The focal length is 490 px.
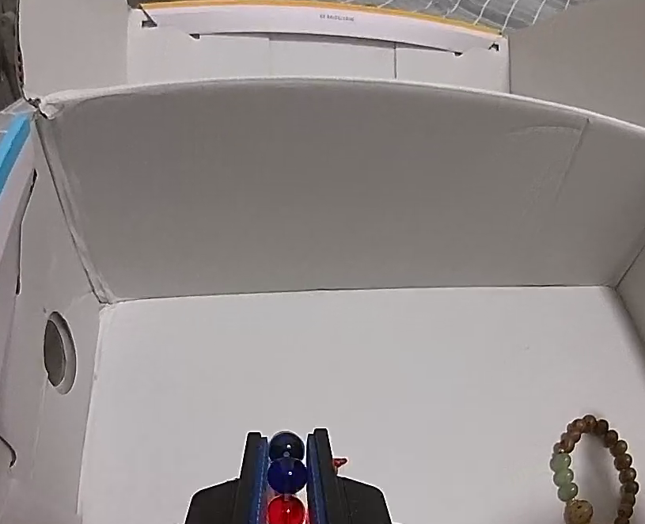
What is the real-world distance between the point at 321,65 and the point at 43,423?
34.6 centimetres

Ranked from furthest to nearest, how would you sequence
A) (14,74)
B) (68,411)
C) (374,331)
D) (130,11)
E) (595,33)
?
(14,74) → (130,11) → (595,33) → (374,331) → (68,411)

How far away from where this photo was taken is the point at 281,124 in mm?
185

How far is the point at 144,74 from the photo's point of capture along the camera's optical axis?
365 mm

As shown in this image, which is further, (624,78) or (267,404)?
(624,78)

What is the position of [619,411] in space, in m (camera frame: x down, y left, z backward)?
(0.077, -0.170, -0.228)

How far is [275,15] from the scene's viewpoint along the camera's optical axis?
0.38 m

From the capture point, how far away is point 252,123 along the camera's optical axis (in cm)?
18.3

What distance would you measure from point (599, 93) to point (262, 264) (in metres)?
0.28

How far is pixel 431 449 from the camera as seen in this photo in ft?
0.67

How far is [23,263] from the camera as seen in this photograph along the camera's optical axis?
14.6cm

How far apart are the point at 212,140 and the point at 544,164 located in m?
0.15

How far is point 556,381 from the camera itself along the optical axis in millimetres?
238

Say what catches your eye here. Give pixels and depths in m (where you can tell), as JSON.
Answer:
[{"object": "white box", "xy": [368, 195], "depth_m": 0.217}, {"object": "multicolored bead bracelet", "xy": [286, 503]}, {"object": "brown bead bracelet", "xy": [597, 484]}]

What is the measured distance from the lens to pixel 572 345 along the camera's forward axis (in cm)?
25.6

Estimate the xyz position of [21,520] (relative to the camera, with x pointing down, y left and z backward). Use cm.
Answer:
(7.9, 9.5, -11.5)

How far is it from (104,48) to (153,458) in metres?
0.25

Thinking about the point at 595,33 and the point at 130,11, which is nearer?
the point at 595,33
